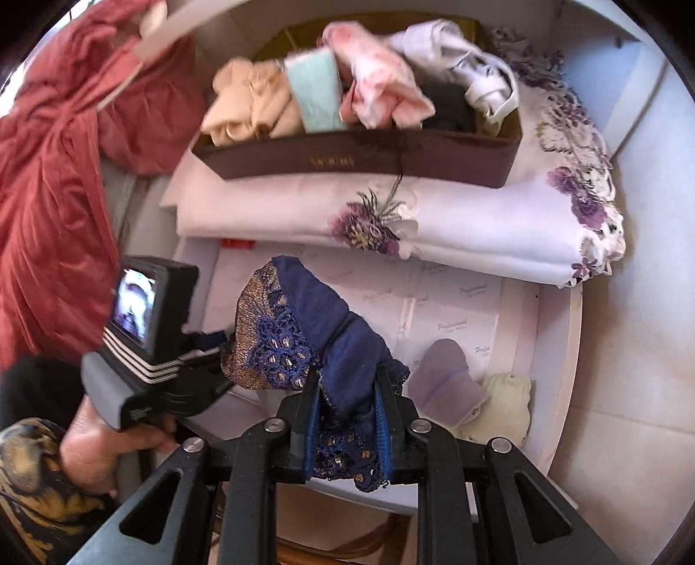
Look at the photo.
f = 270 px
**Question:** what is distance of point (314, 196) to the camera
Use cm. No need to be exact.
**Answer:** about 27 cm

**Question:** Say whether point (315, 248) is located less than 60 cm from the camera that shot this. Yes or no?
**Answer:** yes

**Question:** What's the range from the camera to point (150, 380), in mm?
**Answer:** about 149 mm

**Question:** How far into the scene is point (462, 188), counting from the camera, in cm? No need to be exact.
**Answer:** about 22 cm

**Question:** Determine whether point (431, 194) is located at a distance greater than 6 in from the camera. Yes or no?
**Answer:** yes

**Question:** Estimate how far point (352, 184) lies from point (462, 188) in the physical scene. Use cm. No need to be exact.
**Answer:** about 11 cm

